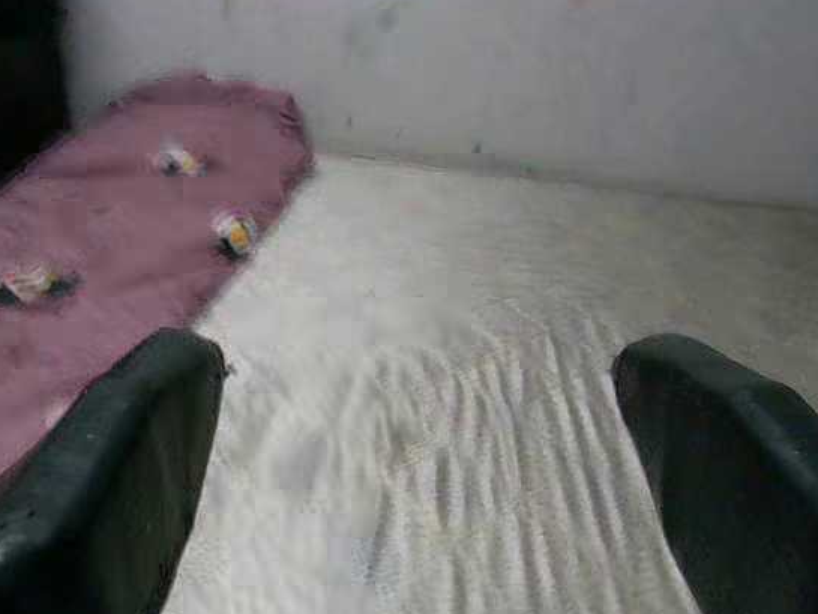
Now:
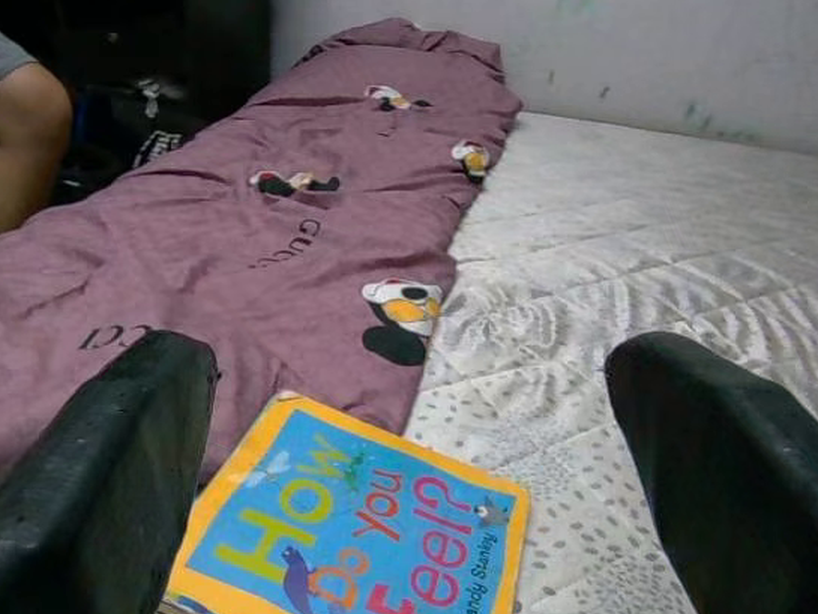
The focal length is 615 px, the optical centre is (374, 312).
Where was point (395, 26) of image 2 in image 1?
[189, 77]
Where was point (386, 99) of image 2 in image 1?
[172, 161]
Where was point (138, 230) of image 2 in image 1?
out of view
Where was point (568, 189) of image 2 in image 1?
[332, 254]
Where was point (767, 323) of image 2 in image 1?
[463, 395]
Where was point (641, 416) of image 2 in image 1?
on the gripper
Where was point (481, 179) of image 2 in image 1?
[244, 254]
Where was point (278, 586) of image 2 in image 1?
out of view
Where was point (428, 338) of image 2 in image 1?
hidden
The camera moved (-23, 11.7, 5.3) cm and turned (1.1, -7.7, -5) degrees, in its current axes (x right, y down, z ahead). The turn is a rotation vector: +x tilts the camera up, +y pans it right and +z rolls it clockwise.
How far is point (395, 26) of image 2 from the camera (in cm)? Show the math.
Match in image 1: (189, 77)
Lens distortion: small
With the camera's turn undone = (189, 77) rotated by (-1.1, 7.7, 5) degrees = (297, 86)
Shift in x = 297 - 395 = -98 px
Pixels from centre = 297 - 374 = -77 px
Depth = (focal length * move right - pixels from centre * move ahead) / shift = (615 * (-23) - (-77) * 5.3) / (-98) = (-14145 - (-408.1)) / (-98) = -13736.9 / (-98) = 140.2 cm
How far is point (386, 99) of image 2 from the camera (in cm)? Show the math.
Match in image 1: (172, 161)
Lens distortion: small
With the camera's turn undone = (172, 161) rotated by (-1.1, 7.7, 5) degrees = (274, 165)
Shift in x = 274 - 386 = -112 px
Pixels from centre = 274 - 374 = -100 px
Depth = (focal length * move right - pixels from centre * move ahead) / shift = (615 * (-23) - (-100) * 5.3) / (-112) = (-14145 - (-530)) / (-112) = -13615 / (-112) = 121.6 cm
